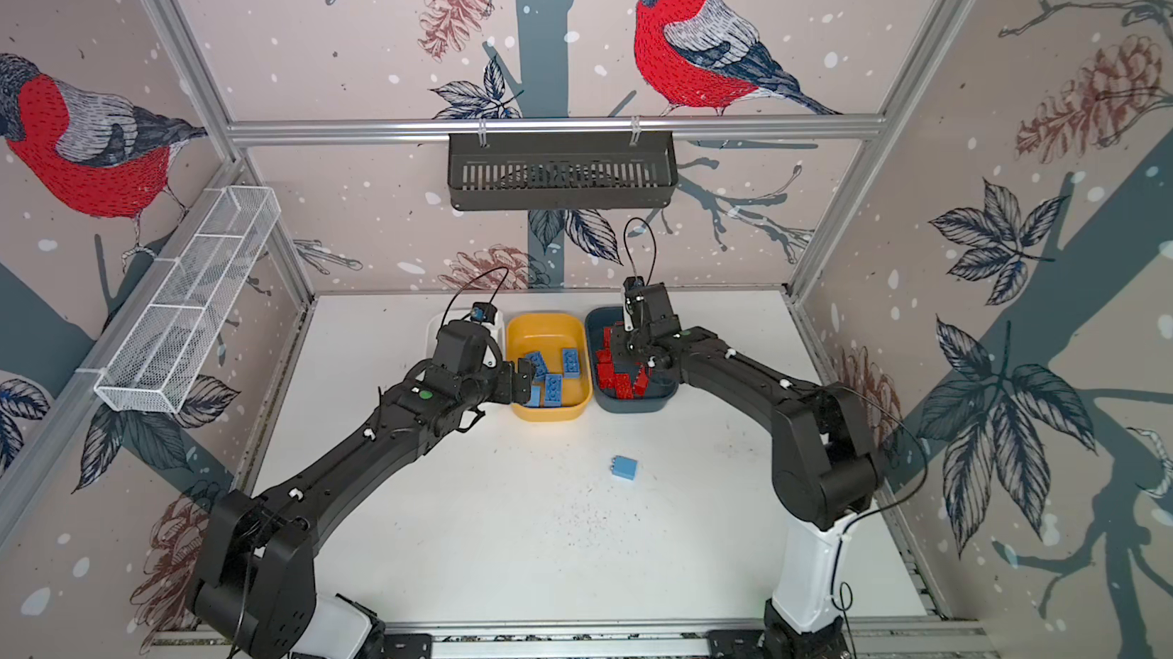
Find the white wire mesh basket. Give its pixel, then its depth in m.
(151, 370), 0.707 m
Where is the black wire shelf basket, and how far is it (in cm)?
(522, 172), 108.1 cm
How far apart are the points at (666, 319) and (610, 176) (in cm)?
43.4
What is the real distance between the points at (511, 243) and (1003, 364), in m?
0.88
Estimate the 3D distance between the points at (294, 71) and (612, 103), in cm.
56.3
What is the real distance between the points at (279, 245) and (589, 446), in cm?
79.3
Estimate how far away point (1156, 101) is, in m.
0.53
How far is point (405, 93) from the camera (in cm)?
92.2
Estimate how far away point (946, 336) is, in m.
0.81
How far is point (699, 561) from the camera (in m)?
0.84
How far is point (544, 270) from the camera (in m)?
1.24
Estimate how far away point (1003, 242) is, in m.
0.71
